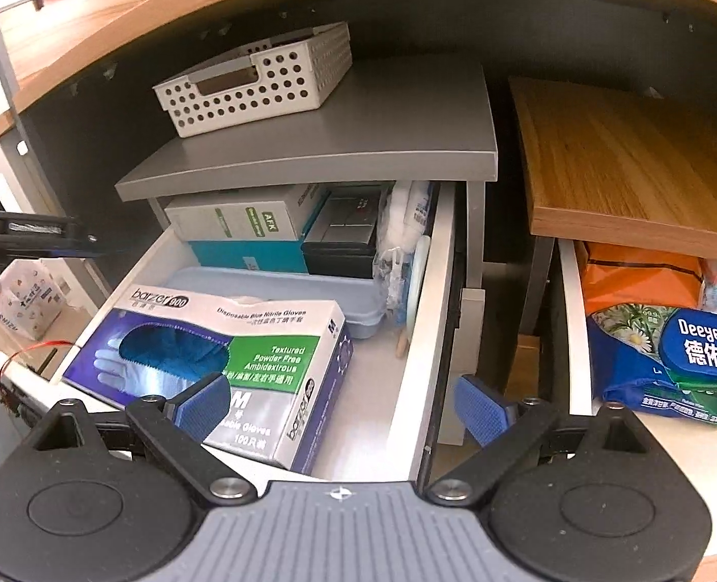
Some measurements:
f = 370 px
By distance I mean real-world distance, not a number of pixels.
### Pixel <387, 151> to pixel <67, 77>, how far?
32.6 cm

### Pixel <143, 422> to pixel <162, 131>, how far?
62.5 cm

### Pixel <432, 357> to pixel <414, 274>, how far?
7.0 cm

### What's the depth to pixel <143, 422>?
7.2 cm

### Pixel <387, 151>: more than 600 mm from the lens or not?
no

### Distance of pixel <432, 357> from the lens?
24.1 cm

